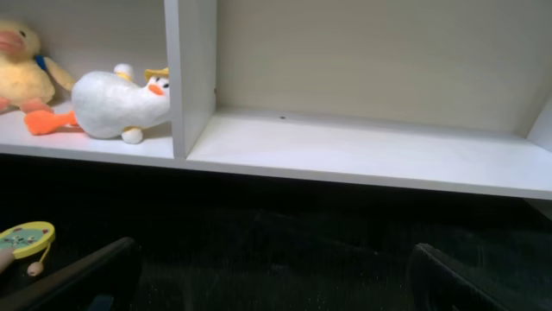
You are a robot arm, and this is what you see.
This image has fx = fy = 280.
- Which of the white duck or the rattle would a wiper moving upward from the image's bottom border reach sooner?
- The rattle.
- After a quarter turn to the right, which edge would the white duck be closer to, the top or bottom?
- Top.
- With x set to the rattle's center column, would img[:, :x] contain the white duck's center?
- No.
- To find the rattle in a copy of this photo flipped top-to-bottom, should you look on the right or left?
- Left.
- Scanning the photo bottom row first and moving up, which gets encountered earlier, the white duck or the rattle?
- The rattle.
